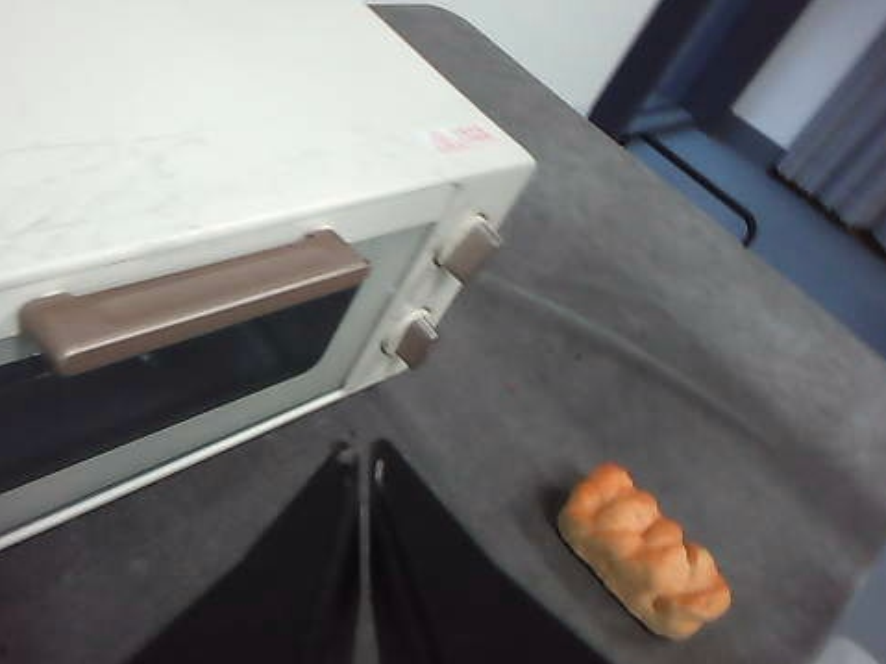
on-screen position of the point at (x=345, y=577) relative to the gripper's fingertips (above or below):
Below.
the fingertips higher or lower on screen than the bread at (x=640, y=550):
Higher.
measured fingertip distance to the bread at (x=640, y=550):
17.0 in.
